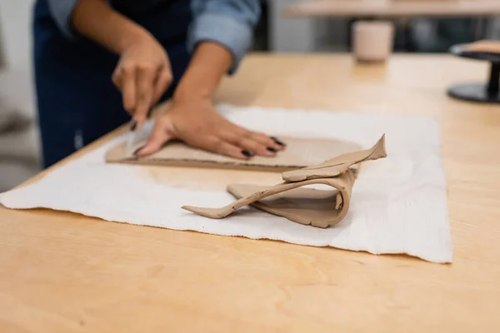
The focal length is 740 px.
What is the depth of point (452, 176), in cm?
94.3
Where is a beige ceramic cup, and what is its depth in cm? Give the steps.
Location: (372, 40)
Edges: (356, 59), (389, 22)
Size in pixels = √((389 − 356)² + (59 − 22)²) = 50 px
Actual size ≈ 10.9 cm
Distance = focal length × actual size ÷ size in pixels = 740 × 10.9 ÷ 50 = 161.3 cm
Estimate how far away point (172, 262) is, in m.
0.775
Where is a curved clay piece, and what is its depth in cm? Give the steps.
Location: (302, 197)
Edges: (182, 207), (386, 156)
Size in pixels = √((386 − 182)² + (207 − 156)²) = 210 px
Actual size ≈ 23.6 cm
Distance = focal length × actual size ÷ size in pixels = 740 × 23.6 ÷ 210 = 83.2 cm
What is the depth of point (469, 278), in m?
0.747
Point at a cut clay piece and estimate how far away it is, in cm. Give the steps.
Location: (211, 160)
Edges: (106, 160), (358, 147)
Size in pixels = √((358 − 106)² + (160 − 147)²) = 252 px
Actual size ≈ 33.9 cm
Distance = focal length × actual size ÷ size in pixels = 740 × 33.9 ÷ 252 = 99.5 cm
